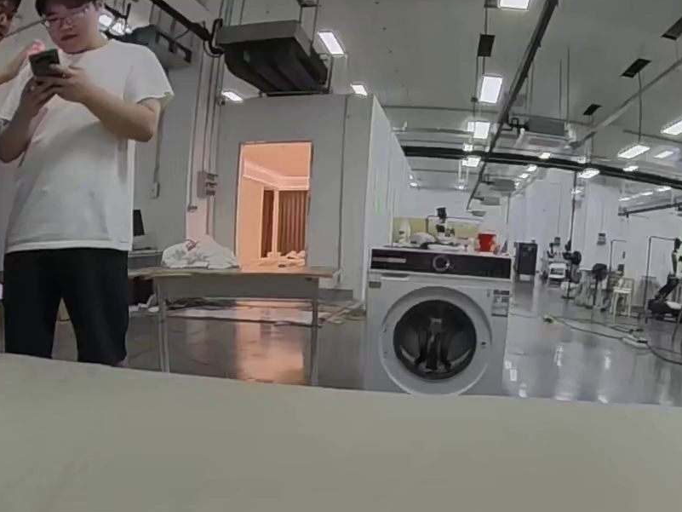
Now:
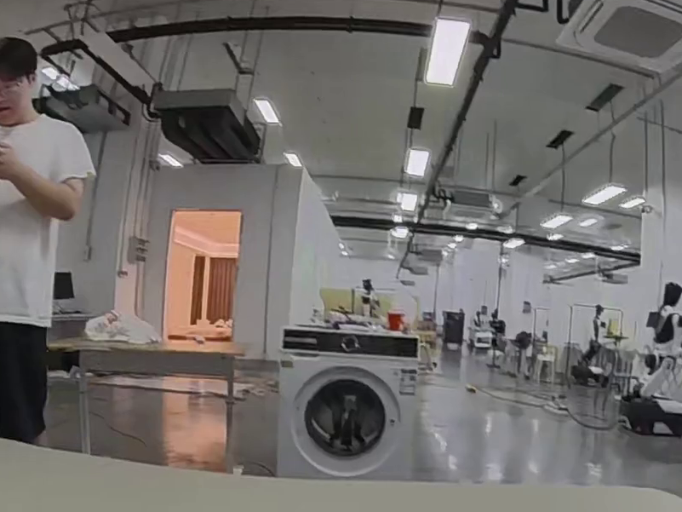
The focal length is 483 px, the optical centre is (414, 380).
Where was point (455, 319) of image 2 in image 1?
[528, 250]
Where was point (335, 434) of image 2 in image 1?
[421, 357]
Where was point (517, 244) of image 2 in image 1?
[592, 175]
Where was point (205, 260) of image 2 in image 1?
[274, 193]
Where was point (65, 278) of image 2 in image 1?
[136, 214]
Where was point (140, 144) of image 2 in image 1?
[204, 80]
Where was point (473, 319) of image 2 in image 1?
[547, 251]
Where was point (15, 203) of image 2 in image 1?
[89, 126]
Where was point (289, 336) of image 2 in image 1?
[378, 256]
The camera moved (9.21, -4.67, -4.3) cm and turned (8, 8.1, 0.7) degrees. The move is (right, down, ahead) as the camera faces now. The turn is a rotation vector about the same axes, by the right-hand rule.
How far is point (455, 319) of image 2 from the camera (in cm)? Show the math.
Same point in image 1: (528, 250)
Lens distortion: small
Corrected for the turn = (528, 250) rotated by (-8, -8.1, -0.7) degrees = (455, 321)
Shift in y = 321 − 319 = 2 px, too small to triangulate
Estimated depth ≈ 722.5 cm
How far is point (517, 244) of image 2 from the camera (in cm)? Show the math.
Same point in image 1: (592, 175)
Lens distortion: too large to triangulate
Estimated depth ≈ 746.7 cm
